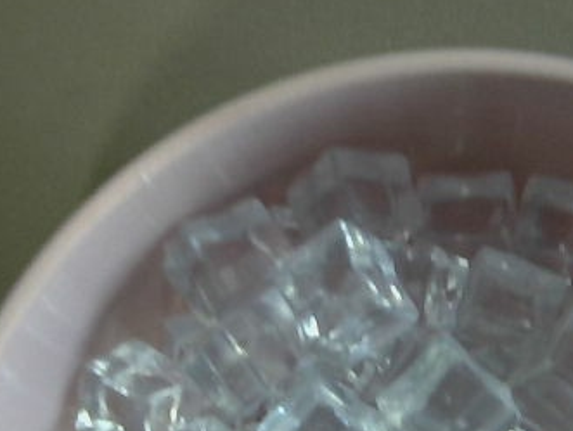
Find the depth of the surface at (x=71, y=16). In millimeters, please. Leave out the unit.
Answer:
240
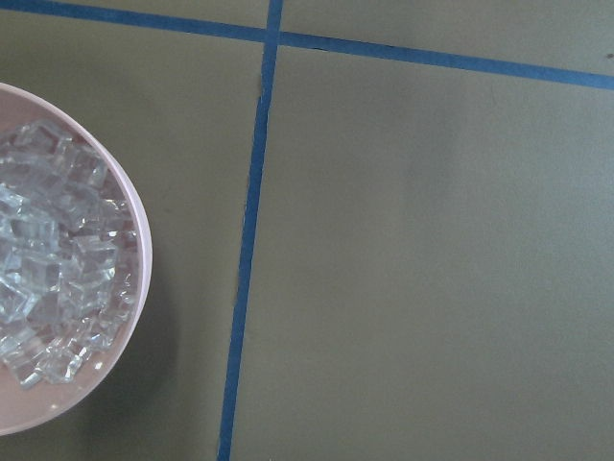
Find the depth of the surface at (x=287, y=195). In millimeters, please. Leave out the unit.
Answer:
343
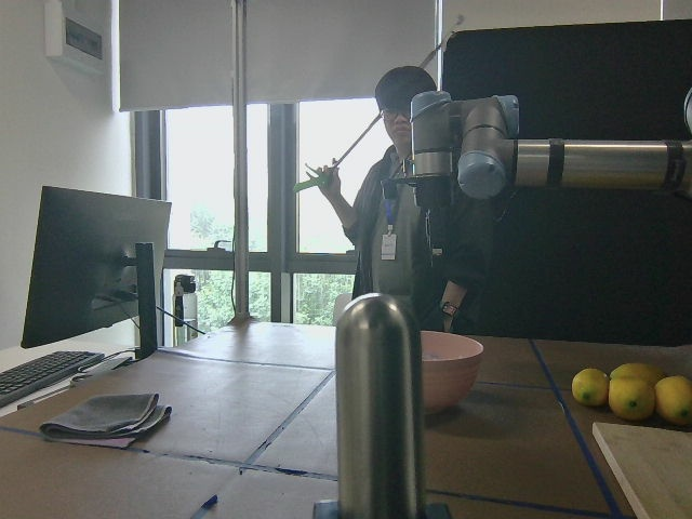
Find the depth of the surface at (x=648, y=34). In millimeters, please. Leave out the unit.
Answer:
2420
